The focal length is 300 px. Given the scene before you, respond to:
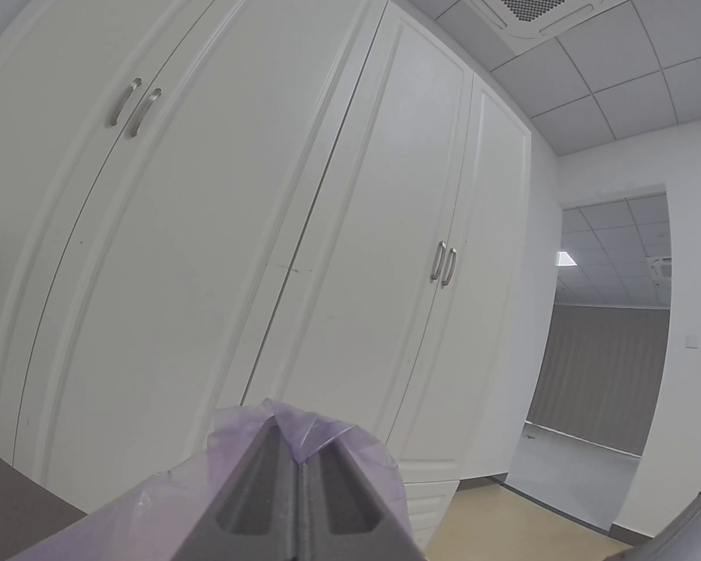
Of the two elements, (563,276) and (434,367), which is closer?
(434,367)

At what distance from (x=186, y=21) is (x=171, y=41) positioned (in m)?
0.067

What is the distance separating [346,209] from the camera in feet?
2.115

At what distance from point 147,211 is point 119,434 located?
0.415 m

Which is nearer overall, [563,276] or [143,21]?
[143,21]

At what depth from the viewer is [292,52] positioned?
0.570m

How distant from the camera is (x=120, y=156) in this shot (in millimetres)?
403

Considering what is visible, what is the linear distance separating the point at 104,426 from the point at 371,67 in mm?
1010

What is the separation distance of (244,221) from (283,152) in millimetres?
168

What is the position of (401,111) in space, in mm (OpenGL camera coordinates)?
(146, 443, -732)

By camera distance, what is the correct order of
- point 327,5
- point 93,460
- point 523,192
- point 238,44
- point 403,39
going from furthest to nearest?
point 523,192 > point 403,39 > point 327,5 > point 238,44 > point 93,460

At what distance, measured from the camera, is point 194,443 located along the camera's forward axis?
0.482m

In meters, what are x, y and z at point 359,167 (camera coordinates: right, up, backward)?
(0.025, 0.256, -0.661)

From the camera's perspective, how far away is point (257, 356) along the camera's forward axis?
0.547 metres

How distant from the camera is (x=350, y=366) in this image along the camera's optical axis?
0.658m

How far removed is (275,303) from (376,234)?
11.07 inches

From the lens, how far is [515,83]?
196.9 centimetres

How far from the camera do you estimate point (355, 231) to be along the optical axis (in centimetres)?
65.7

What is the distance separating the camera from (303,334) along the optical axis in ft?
1.961

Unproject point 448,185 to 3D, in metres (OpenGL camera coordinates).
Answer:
(0.282, 0.263, -0.819)

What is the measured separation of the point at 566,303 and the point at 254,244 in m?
7.725

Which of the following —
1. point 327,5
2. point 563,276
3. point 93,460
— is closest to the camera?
point 93,460
